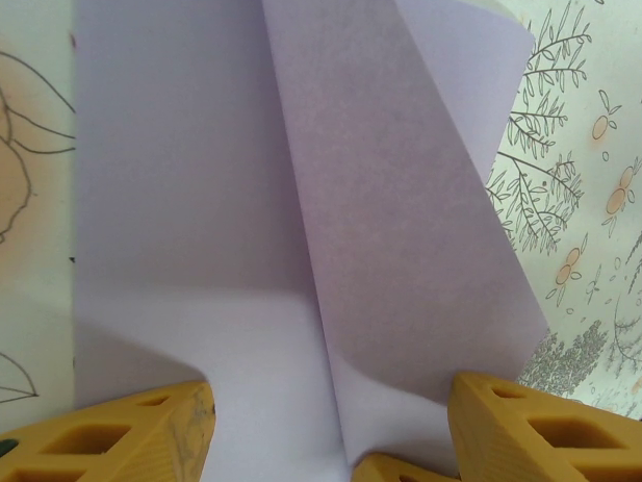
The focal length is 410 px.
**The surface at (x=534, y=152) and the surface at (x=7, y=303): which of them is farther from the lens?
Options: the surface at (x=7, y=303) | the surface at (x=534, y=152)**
the surface at (x=534, y=152)

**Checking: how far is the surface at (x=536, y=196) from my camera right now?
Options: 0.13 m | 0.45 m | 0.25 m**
0.13 m

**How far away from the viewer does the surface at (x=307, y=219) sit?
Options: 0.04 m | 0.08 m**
0.08 m

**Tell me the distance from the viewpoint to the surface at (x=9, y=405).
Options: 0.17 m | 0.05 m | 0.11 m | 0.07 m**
0.07 m

